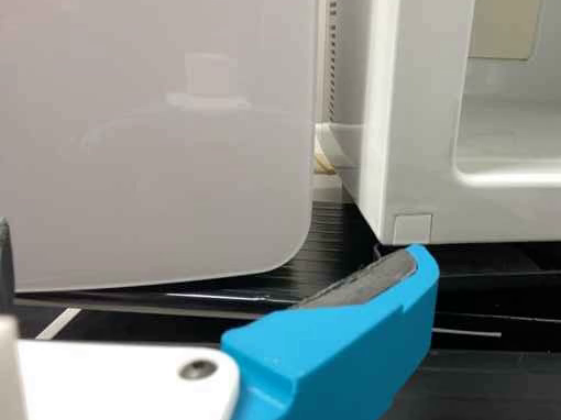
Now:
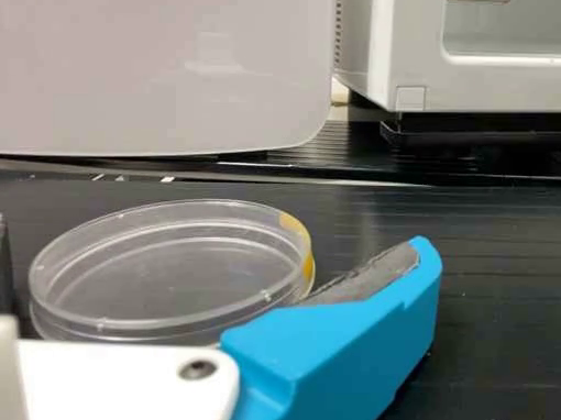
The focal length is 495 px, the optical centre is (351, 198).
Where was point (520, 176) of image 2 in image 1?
[553, 320]
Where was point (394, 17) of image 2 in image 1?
[390, 132]
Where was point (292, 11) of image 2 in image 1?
[260, 114]
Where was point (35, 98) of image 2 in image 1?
out of view
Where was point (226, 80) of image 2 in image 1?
[175, 197]
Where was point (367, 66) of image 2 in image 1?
[358, 178]
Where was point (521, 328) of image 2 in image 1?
out of view
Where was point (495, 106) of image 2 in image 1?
[521, 234]
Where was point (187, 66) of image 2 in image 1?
[125, 182]
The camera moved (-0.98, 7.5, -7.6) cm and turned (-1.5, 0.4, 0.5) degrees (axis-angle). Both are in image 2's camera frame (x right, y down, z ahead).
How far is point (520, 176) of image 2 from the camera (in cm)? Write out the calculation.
Match in image 1: (553, 320)
Lens distortion: small
Without the rotation = (553, 320) rotated by (1.5, -0.4, -0.5) degrees = (549, 304)
Parallax in y = 304 - 176 = 128 px
Pixels from centre = 304 - 198 = 106 px
Depth = (focal length · move down - pixels from centre · move ahead) / parallax = (495 · 7.5 - 106 · (-7.6)) / 128 = (3712.5 - (-805.6)) / 128 = 4518.1 / 128 = 35.3 cm
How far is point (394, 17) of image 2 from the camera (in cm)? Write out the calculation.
Match in image 1: (390, 132)
Lens distortion: small
Without the rotation = (390, 132) rotated by (1.5, -0.4, -0.5) degrees = (386, 118)
Parallax in y = 118 - 17 = 101 px
Pixels from centre = 118 - 198 = -80 px
Depth = (focal length · move down - pixels from centre · move ahead) / parallax = (495 · 7.5 - (-80) · (-7.6)) / 101 = (3712.5 - 608) / 101 = 3104.5 / 101 = 30.7 cm
